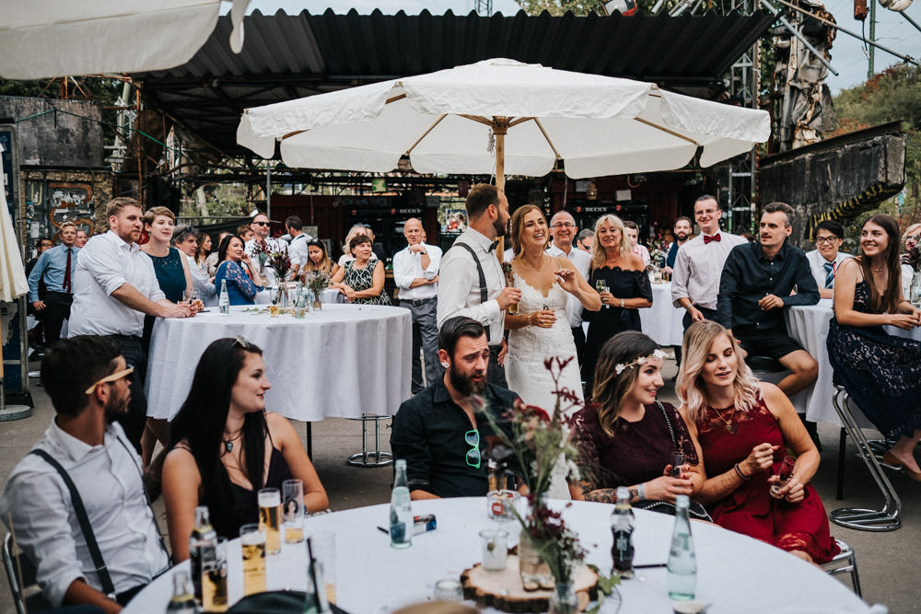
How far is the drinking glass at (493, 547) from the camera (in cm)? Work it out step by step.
Edges: (493, 528), (494, 571)
Actual size ≈ 10.5 cm
Apparent size = sqrt((494 - 493)^2 + (571 - 528)^2) = 43 px
Focal length ≈ 750 px
Distance from the camera = focal length * actual size / apparent size = 750 * 10.5 / 43 = 183.1 cm
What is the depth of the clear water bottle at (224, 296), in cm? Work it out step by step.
Edges: (221, 279), (225, 314)
Actual size ≈ 27.4 cm
Apparent size = sqrt((225 - 221)^2 + (314 - 279)^2) = 35 px
Distance from the camera = focal length * actual size / apparent size = 750 * 27.4 / 35 = 587.1 cm
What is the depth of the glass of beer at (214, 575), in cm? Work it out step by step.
Edges: (213, 537), (215, 612)
Actual size ≈ 17.6 cm
Apparent size = sqrt((215 - 213)^2 + (612 - 537)^2) = 75 px
Distance from the camera = focal length * actual size / apparent size = 750 * 17.6 / 75 = 176.0 cm
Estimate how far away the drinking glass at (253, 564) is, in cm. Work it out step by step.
Edges: (252, 524), (255, 593)
Actual size ≈ 17.1 cm
Apparent size = sqrt((255 - 252)^2 + (593 - 524)^2) = 69 px
Distance from the camera = focal length * actual size / apparent size = 750 * 17.1 / 69 = 185.9 cm
